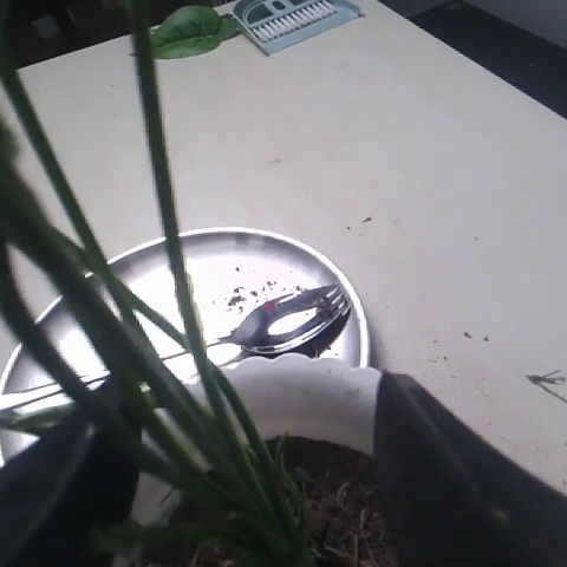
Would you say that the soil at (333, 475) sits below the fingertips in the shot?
yes
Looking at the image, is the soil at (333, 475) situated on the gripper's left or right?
right
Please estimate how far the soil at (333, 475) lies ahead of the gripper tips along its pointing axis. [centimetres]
5.6 cm
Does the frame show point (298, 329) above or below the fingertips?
above
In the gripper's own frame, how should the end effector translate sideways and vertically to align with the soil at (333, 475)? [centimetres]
2.5 cm to the right, then 6.4 cm down
